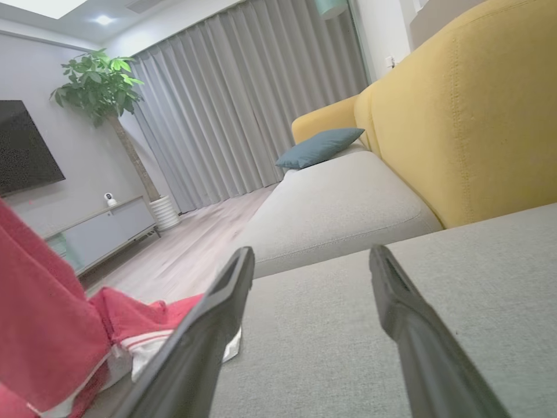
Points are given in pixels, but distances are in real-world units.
- Tell me how far it is between pixel x=285, y=353 and pixel x=188, y=151. Roughly is fine.
- 408 cm.
- Looking at this photo, is pixel x=129, y=133 or pixel x=306, y=320 farther from where the picture was taken?
- Pixel x=129, y=133.
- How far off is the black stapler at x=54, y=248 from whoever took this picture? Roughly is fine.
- No black stapler in this image.
- What depth would a depth sensor at the camera report for the garment at x=6, y=289? Roughly is fine.
- 27 cm.
